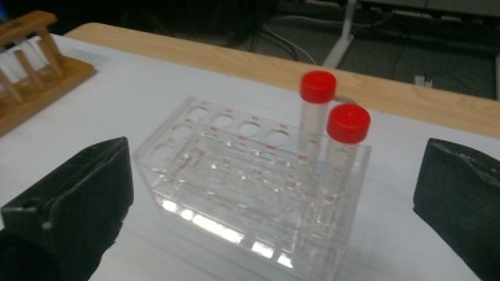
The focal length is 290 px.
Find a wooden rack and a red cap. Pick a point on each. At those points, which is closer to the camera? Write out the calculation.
Wooden rack: at (2, 110), depth ≈ 35.3 cm
Red cap: at (318, 80), depth ≈ 16.8 cm
Compare the depths: 16.8 < 35.3
Closer to the camera: red cap
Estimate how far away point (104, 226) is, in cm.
7.2
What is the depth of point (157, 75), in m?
0.42
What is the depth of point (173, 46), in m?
0.52
